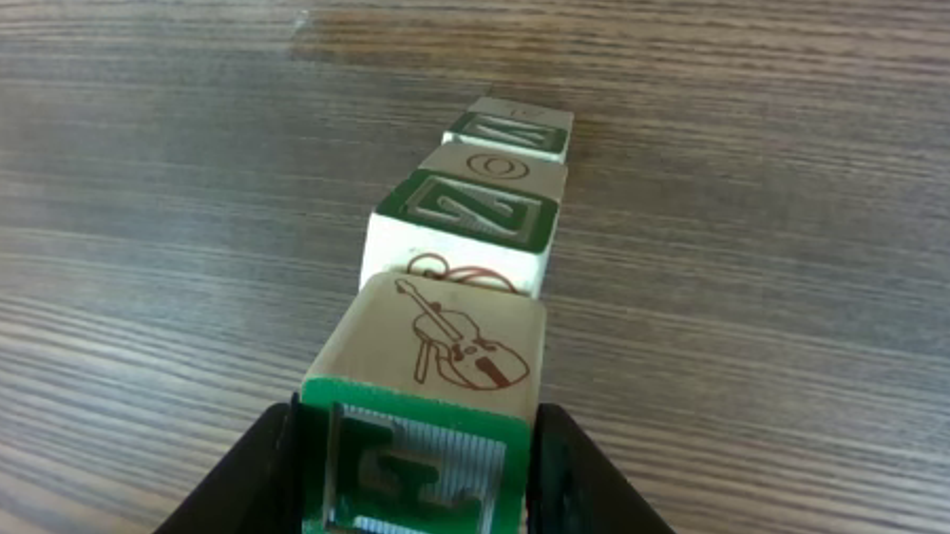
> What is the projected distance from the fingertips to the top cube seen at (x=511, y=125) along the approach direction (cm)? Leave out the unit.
10.8
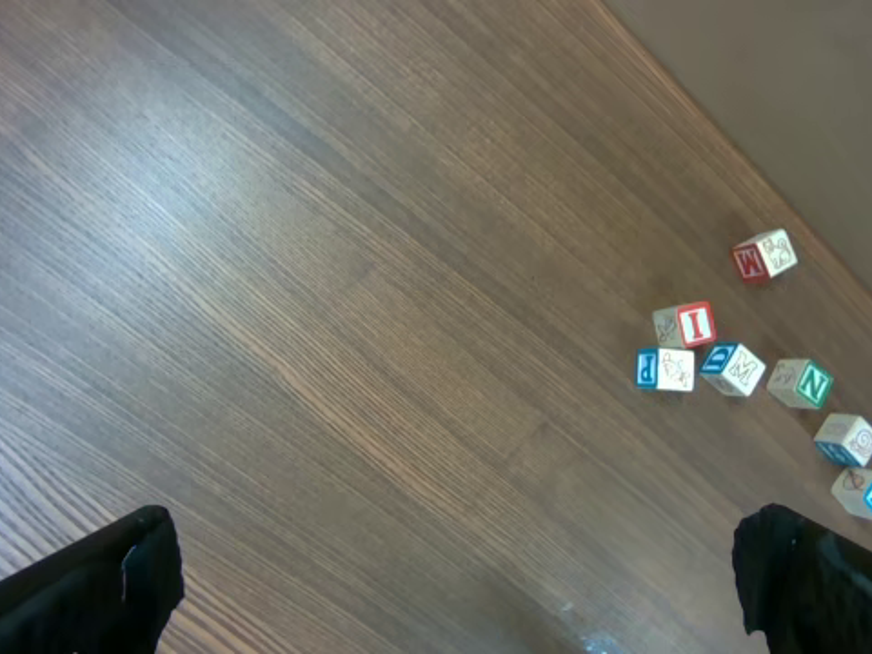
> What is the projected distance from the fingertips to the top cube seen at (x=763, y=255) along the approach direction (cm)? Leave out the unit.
36.8
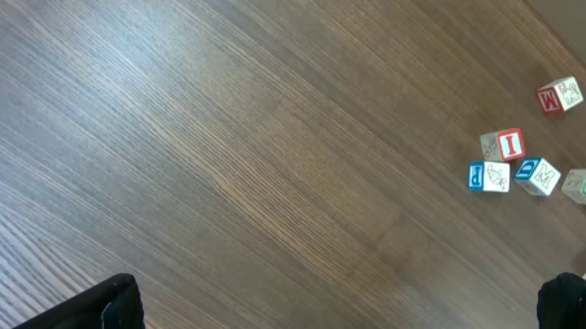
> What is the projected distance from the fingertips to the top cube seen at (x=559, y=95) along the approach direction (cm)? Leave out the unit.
36.8
